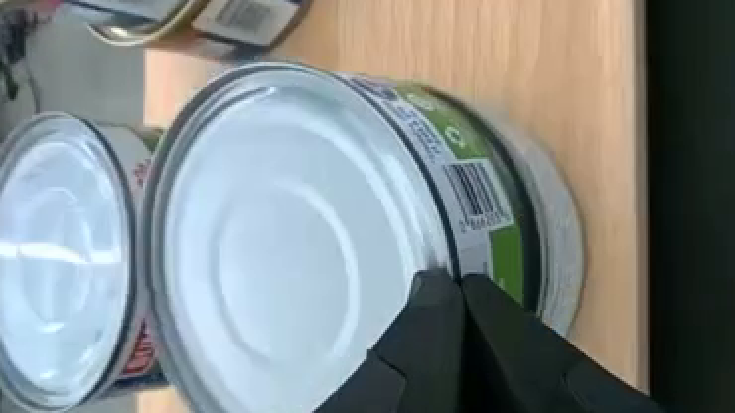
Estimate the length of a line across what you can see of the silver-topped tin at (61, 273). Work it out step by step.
Physical span ~ 8.1 cm
Edge pixels: (57, 112), (65, 409)
Span in pixels = sqrt((65 - 57)**2 + (409 - 112)**2) = 297 px
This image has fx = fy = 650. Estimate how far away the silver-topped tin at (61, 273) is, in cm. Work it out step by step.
Depth = focal length * physical span / span in pixels = 650 * 8.1 / 297 = 17.7 cm
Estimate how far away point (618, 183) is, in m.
0.157
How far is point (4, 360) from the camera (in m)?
0.183
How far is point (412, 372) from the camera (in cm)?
7.1
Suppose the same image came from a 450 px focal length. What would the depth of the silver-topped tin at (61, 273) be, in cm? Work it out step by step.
Depth = focal length * physical span / span in pixels = 450 * 8.1 / 297 = 12.3 cm
